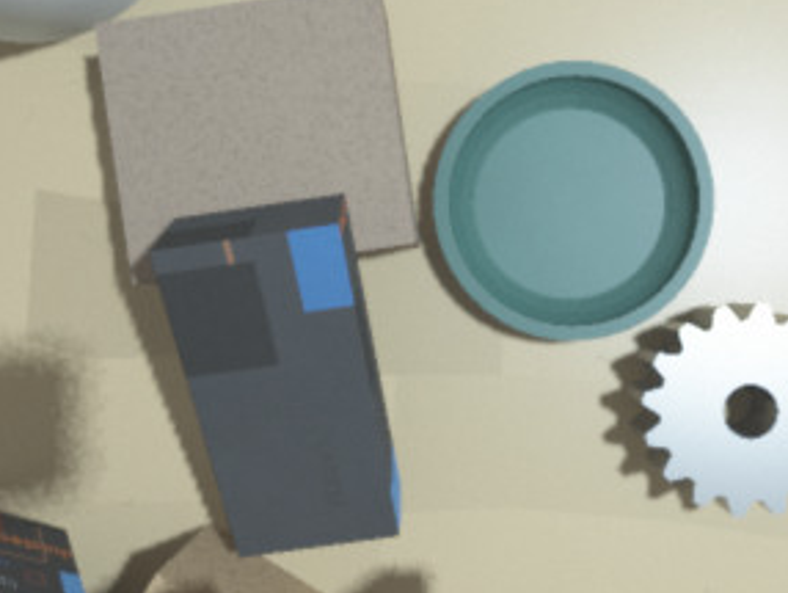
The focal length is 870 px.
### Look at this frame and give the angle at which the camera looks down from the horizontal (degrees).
86

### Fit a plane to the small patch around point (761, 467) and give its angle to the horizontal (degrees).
0

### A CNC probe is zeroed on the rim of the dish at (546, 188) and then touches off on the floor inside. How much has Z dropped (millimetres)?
9

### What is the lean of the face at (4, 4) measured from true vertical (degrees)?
4

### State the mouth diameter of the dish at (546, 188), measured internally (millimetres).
68

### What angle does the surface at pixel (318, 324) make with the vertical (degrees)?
67

